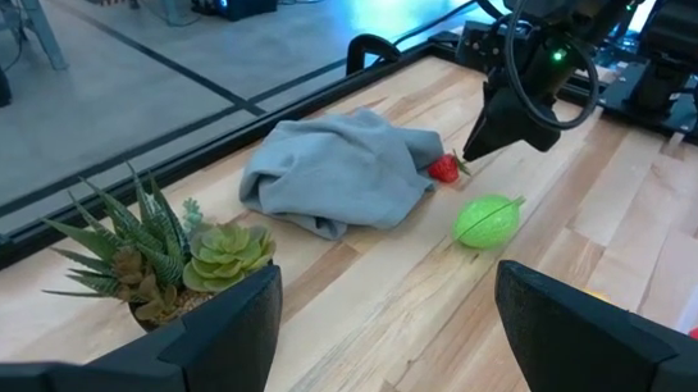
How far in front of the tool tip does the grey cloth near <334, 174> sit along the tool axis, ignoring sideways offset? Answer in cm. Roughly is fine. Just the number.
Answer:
30
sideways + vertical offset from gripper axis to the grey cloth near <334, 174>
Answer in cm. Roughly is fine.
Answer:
3 left and 5 down
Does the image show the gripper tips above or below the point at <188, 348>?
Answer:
Above.
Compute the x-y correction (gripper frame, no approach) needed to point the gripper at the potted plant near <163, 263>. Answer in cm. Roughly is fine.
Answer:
13 left and 7 down
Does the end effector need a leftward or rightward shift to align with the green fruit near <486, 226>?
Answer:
right
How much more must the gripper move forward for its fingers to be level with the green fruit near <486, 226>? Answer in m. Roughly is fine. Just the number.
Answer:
0.27
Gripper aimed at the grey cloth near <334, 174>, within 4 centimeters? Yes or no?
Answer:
No.
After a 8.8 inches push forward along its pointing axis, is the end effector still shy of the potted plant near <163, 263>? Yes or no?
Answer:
No.
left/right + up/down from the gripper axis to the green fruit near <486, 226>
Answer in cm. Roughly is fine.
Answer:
12 right and 9 down
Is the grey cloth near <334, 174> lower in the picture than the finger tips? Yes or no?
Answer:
No.
